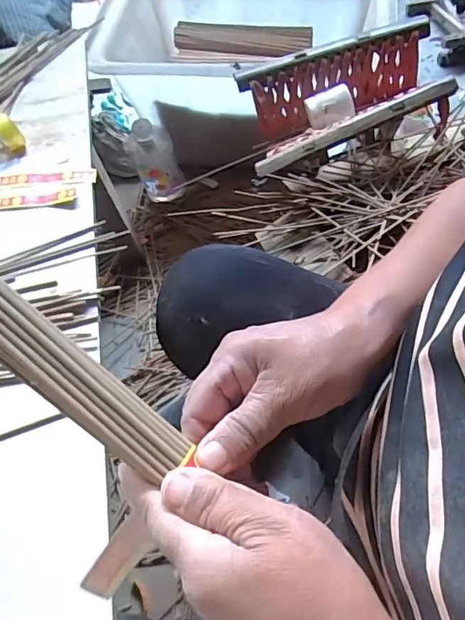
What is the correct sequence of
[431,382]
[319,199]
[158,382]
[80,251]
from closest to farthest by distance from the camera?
[431,382] < [80,251] < [319,199] < [158,382]

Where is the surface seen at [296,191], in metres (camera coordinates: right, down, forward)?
(0.099, -0.183, 0.728)

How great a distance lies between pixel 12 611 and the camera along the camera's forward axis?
0.35 m

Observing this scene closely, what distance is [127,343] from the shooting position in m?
0.94

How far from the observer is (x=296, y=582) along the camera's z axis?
7.25 inches

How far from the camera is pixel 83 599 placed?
0.35 metres

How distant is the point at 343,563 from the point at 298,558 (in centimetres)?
1.9

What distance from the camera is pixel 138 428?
231 mm

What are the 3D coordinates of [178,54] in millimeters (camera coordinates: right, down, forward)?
(-123, -588, 1091)

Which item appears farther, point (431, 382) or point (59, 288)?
point (59, 288)

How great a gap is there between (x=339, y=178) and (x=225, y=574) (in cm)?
66.0

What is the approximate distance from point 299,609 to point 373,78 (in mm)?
761

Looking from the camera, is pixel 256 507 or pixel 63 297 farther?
pixel 63 297

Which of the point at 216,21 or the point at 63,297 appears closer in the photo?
the point at 63,297

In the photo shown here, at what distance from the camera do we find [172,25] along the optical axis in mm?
1076

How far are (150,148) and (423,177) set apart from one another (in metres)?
0.62

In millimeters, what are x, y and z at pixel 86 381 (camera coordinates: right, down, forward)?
(-66, 32, 230)

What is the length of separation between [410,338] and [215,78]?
73.2cm

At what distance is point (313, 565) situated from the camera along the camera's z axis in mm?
189

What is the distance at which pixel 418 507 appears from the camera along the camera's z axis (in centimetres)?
19.7

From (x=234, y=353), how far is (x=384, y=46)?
67.6cm

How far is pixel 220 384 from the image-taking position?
0.812 feet

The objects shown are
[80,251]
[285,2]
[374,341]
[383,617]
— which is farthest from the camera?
[285,2]
